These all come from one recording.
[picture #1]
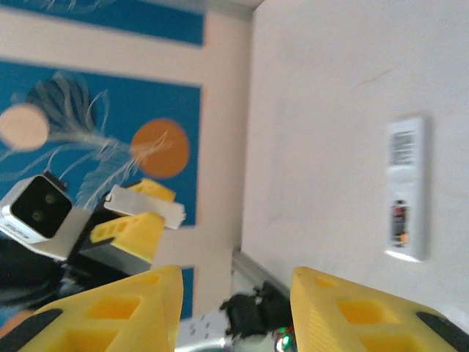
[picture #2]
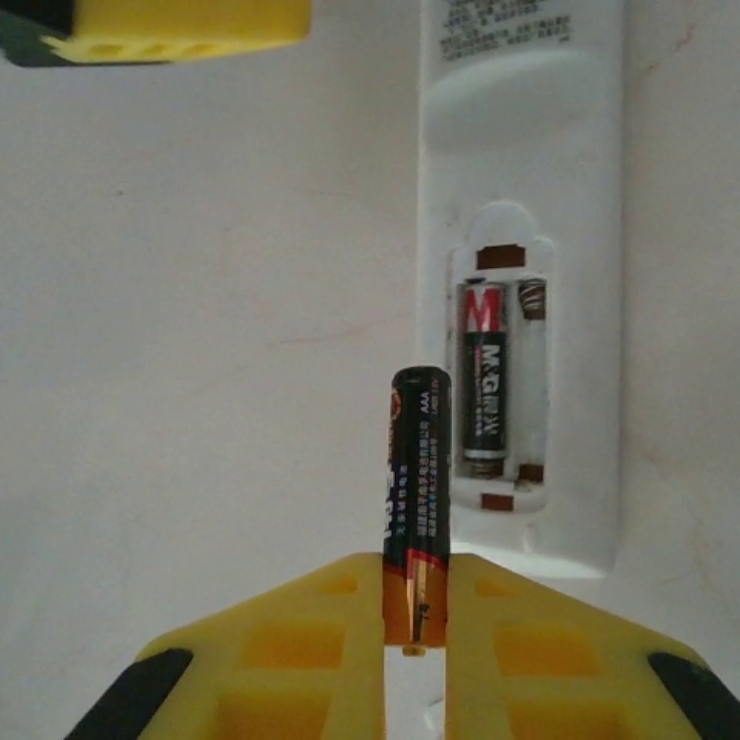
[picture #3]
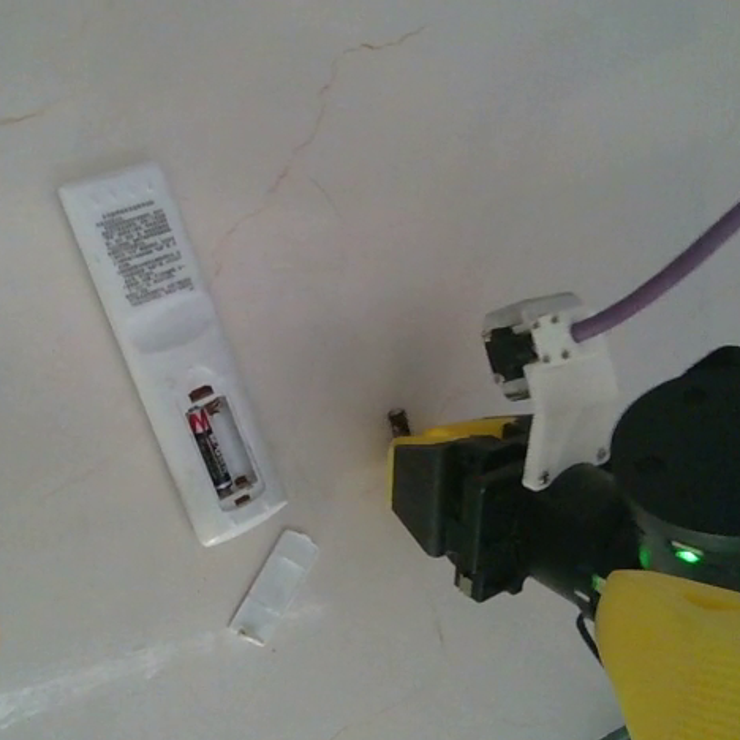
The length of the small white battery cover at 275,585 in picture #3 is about 6.2 centimeters.
